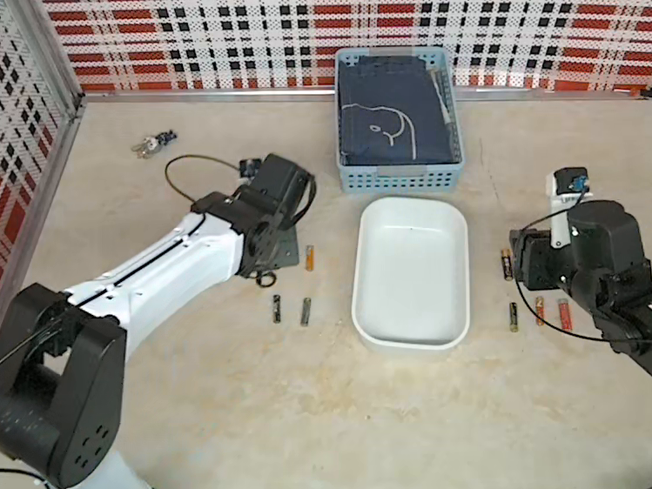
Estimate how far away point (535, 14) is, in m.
1.166
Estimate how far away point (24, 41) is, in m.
1.124
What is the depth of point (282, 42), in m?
1.208
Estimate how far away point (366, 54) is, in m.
1.213
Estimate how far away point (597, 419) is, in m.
0.857
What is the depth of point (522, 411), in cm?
85.9
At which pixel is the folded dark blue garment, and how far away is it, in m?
(393, 109), 1.097 m
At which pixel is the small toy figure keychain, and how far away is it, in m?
(144, 148), 1.130 m
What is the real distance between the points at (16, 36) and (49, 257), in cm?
38.7
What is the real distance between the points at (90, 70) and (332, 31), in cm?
48.2
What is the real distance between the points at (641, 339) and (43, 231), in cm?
89.8
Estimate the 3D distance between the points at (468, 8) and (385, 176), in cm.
35.6
